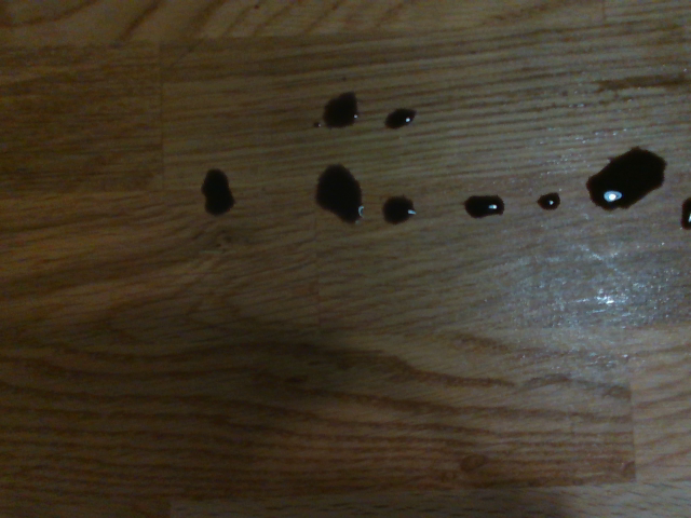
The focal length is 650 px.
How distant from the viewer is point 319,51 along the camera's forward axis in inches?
9.02

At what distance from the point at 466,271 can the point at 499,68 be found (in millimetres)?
71

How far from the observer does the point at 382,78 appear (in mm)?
228

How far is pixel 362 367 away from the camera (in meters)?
0.22

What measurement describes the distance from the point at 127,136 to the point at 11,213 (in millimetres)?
47

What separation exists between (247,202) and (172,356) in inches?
2.30

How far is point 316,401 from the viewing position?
22.1 cm

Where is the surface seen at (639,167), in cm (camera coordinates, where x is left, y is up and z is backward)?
(-10.0, 2.9, -22.5)

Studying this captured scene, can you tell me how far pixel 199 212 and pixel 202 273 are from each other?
21 mm

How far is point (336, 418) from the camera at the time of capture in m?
0.22

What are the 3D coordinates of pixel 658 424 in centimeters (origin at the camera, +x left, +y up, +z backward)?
(-10.3, -5.7, -21.9)

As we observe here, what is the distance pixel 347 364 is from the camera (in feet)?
0.73

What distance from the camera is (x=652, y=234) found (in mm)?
223

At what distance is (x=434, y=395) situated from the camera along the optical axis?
0.22 metres

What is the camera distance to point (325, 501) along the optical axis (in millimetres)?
219

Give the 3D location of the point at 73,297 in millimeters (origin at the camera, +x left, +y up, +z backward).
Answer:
(93, -15, -224)

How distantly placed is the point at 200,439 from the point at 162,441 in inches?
0.50

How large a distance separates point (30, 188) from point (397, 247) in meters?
0.13
